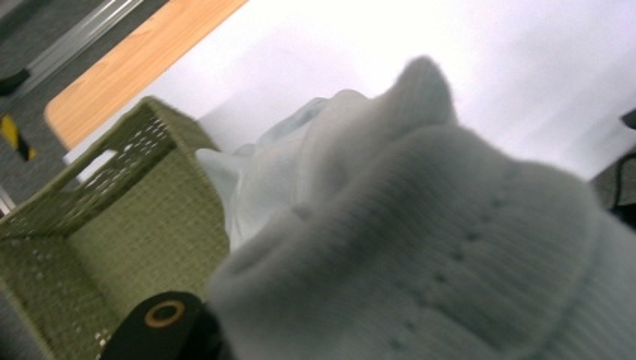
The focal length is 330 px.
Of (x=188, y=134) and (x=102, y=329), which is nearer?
(x=188, y=134)

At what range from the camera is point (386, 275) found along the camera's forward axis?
0.063 metres

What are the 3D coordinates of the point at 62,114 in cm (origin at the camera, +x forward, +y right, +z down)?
(49.6, -39.3, -10.1)

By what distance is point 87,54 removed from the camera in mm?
1195

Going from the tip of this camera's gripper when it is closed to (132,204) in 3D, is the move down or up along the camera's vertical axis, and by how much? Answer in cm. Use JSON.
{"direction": "down", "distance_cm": 2.8}

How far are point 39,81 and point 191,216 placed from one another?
1.216 m

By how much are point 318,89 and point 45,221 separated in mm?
396

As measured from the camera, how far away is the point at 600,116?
0.427 meters

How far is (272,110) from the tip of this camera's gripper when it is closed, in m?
0.370

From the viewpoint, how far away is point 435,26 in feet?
1.473

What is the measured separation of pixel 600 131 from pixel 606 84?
0.205 ft

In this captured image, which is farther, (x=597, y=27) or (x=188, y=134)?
(x=597, y=27)

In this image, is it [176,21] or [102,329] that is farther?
[176,21]

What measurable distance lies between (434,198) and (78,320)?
0.490 metres

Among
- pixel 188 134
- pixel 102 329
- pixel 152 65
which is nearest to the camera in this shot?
pixel 188 134

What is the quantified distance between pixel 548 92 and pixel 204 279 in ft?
1.743

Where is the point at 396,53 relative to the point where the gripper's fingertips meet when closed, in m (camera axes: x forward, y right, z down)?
(0.338, 0.099, -0.184)

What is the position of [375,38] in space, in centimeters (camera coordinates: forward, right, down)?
(45.4, 8.0, -19.9)

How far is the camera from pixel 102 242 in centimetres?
46.2

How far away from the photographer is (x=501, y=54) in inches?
17.35

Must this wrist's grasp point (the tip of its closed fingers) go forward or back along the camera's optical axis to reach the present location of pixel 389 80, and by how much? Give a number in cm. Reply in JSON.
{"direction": "forward", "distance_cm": 33.7}

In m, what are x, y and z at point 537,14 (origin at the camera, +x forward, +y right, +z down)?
(0.439, 0.298, -0.226)

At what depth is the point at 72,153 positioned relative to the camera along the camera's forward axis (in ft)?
1.573

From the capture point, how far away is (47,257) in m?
0.419

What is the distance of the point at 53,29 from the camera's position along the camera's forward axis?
1.231 metres

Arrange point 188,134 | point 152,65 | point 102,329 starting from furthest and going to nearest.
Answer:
point 152,65
point 102,329
point 188,134

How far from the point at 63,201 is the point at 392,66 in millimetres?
464
